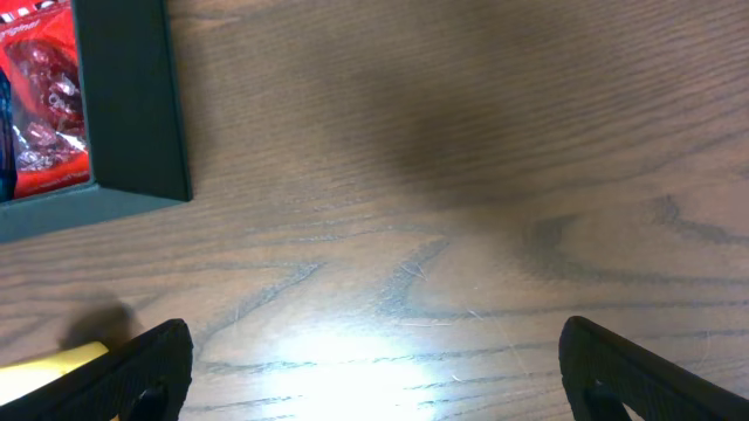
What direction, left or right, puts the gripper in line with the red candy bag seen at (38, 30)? Left.
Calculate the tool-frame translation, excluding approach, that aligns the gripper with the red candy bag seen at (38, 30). Left: 210mm; up: 75mm.
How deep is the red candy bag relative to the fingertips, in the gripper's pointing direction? About 188mm.
